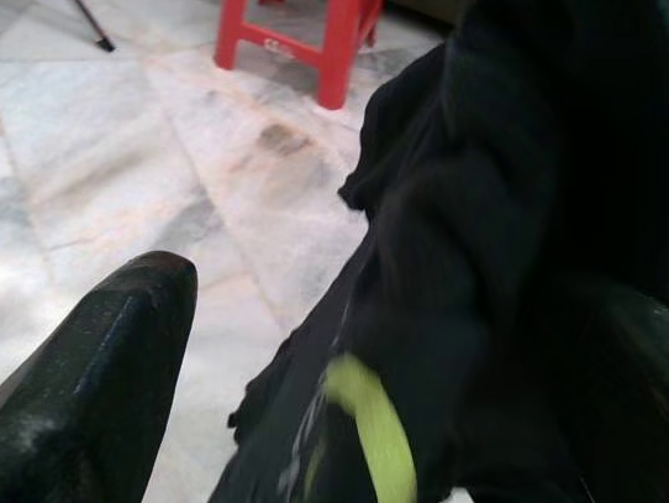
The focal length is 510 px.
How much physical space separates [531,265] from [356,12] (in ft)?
3.569

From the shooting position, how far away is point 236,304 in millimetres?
895

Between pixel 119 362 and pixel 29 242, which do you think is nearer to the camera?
pixel 119 362

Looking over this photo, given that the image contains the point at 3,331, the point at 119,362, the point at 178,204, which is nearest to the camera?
the point at 119,362

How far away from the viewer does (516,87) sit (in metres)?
0.085

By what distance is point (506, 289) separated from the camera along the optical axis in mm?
79

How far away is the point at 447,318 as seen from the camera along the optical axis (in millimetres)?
75

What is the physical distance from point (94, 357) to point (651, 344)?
72 millimetres

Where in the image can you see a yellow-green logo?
(362, 433)

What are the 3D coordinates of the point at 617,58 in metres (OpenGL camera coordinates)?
(0.043, 0.029, -0.075)

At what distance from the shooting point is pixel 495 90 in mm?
85

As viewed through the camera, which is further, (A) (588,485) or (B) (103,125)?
(B) (103,125)

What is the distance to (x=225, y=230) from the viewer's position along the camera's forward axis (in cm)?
96.4

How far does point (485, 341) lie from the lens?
0.255ft

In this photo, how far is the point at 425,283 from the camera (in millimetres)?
76

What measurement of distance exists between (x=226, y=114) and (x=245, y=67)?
165 mm

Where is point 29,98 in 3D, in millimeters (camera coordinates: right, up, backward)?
(-638, 320, -1015)

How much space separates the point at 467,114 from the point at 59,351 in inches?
2.85
